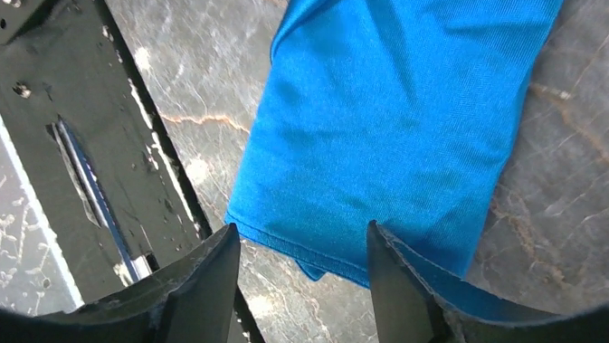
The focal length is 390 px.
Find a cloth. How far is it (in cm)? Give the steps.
Location: (405, 46)
Edges: (271, 63), (511, 148)
Apparent size = sqrt((511 - 271)**2 + (148 - 63)**2) = 255 px
True size ~ 9.8 cm
Depth = focal length * true size / apparent size = 390 * 9.8 / 255 = 15.0 cm
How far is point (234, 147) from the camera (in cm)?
19.7
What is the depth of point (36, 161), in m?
0.257
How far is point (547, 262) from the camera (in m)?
0.148
